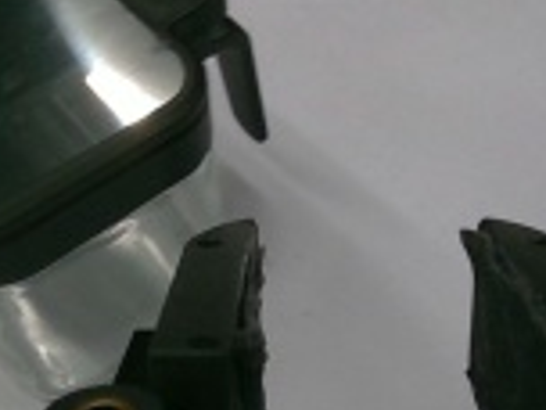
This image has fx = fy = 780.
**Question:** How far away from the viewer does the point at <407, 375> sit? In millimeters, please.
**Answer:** ~227 mm.

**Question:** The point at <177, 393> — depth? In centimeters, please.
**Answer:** ~7.3 cm.

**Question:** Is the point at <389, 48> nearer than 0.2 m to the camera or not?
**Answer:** No.

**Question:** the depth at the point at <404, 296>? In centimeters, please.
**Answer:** ~24.3 cm.

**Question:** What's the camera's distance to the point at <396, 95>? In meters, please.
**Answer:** ~0.293 m.

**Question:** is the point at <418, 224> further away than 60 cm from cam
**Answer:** No.

